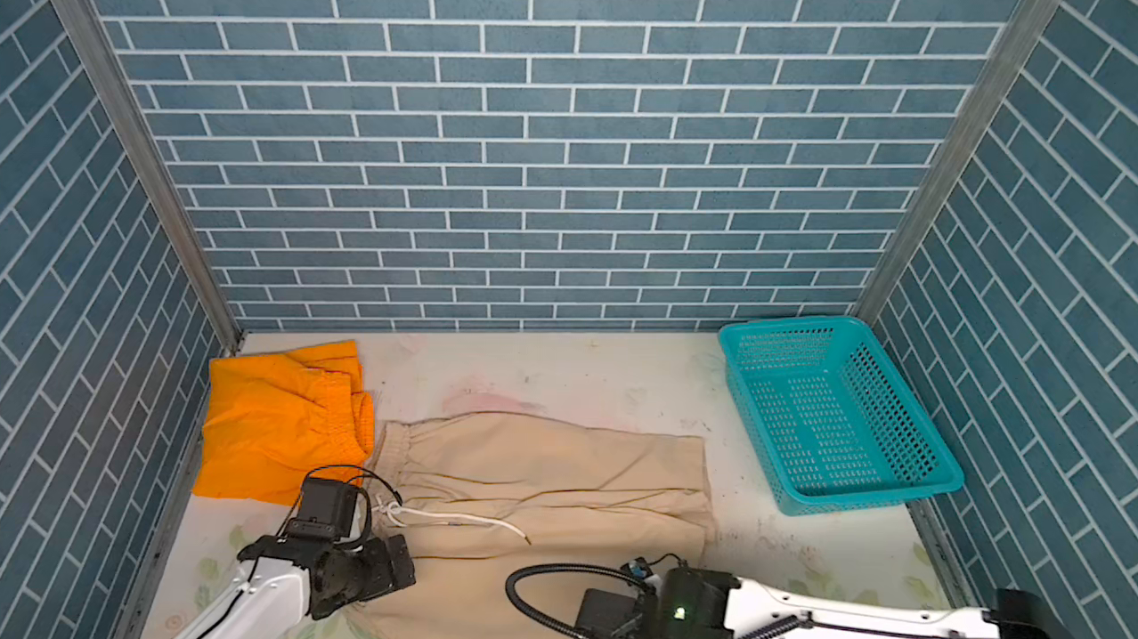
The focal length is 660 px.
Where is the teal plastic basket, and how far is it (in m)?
(832, 430), 1.107 m
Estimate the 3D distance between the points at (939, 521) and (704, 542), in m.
0.413
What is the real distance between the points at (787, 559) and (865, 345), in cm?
40.6
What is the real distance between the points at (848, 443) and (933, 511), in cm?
16.5
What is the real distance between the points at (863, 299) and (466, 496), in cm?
82.5
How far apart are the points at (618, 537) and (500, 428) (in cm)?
26.7
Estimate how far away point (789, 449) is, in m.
1.081
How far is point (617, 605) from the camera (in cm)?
60.8
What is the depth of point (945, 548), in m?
1.019
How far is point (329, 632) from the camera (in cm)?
88.6
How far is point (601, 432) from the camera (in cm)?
109.2
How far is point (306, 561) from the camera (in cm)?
62.1
